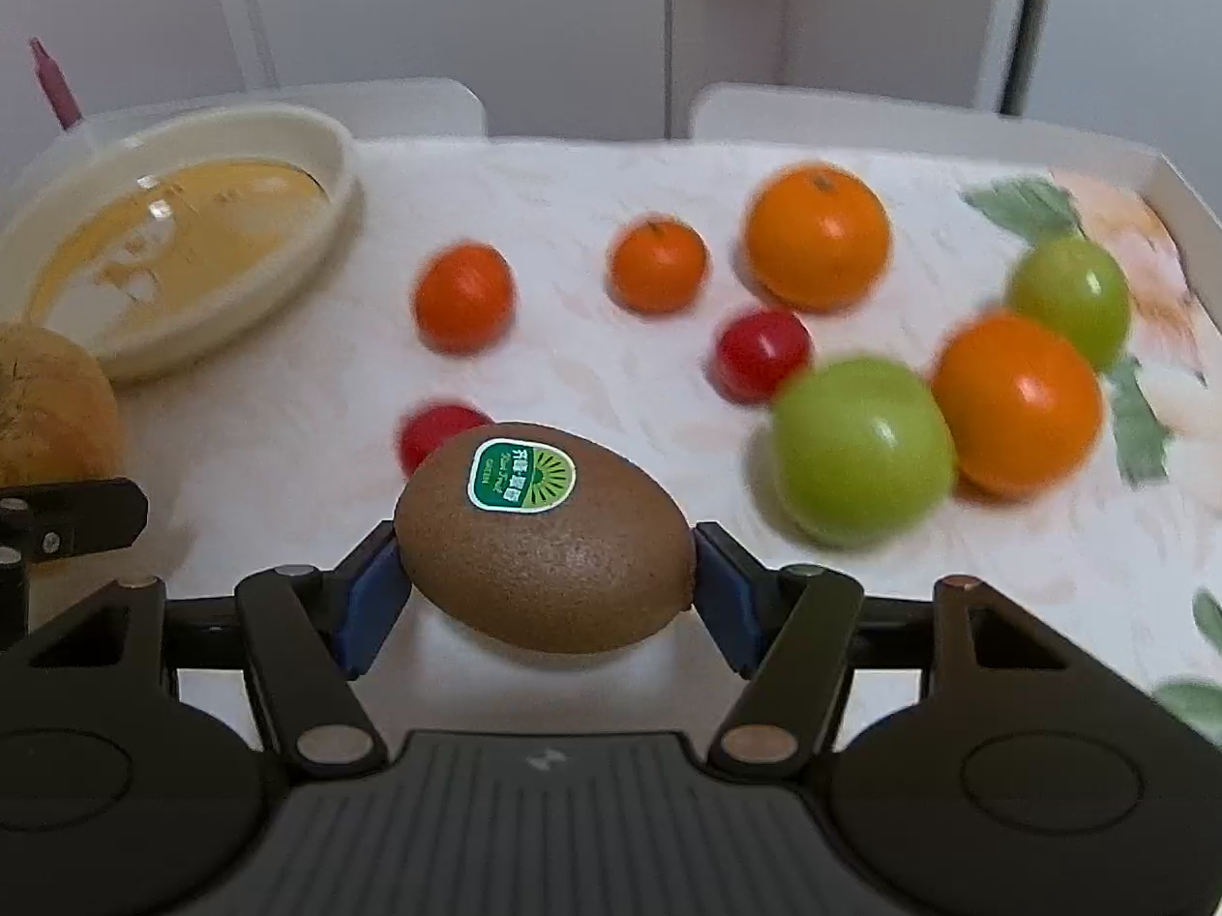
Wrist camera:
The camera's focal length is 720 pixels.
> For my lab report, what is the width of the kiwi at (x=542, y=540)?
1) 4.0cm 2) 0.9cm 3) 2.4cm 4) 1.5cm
1) 4.0cm
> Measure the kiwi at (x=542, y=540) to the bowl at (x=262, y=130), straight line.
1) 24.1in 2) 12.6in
2) 12.6in
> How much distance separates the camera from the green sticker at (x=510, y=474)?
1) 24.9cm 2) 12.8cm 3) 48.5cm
2) 12.8cm
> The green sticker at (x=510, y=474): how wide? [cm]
1.9cm.
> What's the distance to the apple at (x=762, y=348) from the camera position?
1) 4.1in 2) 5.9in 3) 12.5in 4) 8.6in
4) 8.6in
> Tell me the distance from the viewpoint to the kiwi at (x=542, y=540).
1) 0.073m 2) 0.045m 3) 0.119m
3) 0.119m
